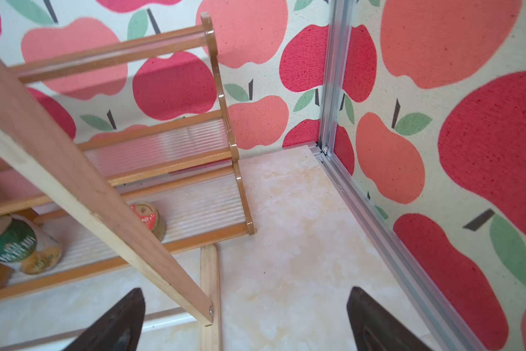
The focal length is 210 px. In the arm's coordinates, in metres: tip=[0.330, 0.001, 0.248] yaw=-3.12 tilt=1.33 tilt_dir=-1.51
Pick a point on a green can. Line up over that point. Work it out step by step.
Green can: pixel (6, 237)
Where the gripper would land: below the image
Gap right in the image ≈ -0.400 m
Gap up in the image ≈ 0.153 m
Image right, in the arm's axes = (cos(yaw), sin(yaw)) = (cos(-3.12), sin(-3.12)) = (-1.000, -0.022)
Image up, in the arm's axes = (-sin(yaw), cos(yaw)) = (0.022, -1.000)
Move = gap right × image right + gap up × image up = -0.400 × (-1.000, -0.022) + 0.153 × (0.022, -1.000) = (0.403, -0.144) m
Goal = tip + move = (0.330, 0.001) + (0.403, -0.144) = (0.733, -0.143) m
Distance to move = √(0.403² + (-0.144)²) = 0.428 m
Already lined up (within 0.02 m)? 0.428 ≥ 0.02, so no
